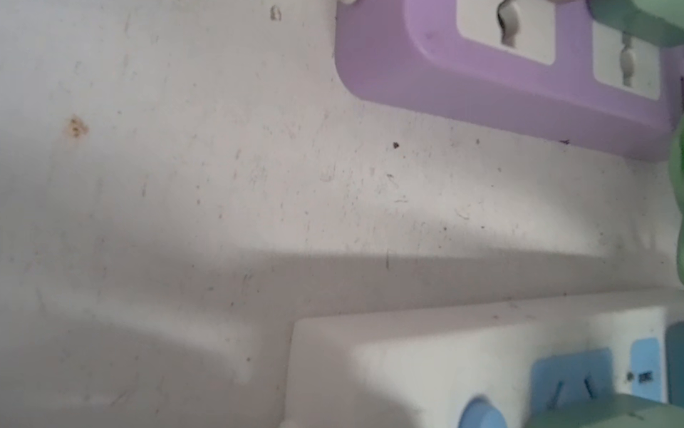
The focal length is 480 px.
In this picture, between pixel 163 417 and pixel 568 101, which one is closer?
pixel 163 417

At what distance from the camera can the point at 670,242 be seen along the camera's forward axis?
0.202 m

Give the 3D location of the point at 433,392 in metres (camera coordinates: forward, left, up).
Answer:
(0.098, -0.019, -0.034)

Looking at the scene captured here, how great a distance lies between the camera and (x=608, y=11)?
0.415ft

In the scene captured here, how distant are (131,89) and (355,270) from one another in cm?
6.7

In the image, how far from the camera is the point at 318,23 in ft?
0.406

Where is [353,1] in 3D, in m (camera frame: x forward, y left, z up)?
(0.118, -0.004, 0.050)

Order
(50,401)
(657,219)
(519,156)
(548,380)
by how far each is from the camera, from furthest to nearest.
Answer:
(657,219)
(519,156)
(548,380)
(50,401)

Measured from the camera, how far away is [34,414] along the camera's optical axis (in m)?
0.092

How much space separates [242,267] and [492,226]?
0.081 meters

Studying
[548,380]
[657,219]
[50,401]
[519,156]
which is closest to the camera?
[50,401]

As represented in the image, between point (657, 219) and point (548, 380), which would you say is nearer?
point (548, 380)

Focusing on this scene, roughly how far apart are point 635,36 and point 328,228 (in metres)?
0.104

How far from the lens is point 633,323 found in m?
0.133

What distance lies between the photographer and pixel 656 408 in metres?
0.115

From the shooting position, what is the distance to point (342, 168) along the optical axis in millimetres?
126

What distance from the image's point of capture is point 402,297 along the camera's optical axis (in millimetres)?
133

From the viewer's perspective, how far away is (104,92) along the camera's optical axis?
0.325 feet

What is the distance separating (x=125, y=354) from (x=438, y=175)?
93 millimetres

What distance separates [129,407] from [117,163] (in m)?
0.047

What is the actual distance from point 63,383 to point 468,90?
108 millimetres

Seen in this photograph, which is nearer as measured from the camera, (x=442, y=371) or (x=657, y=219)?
(x=442, y=371)

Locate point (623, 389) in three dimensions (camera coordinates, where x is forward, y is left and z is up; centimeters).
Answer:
(12.9, -7.6, -4.4)
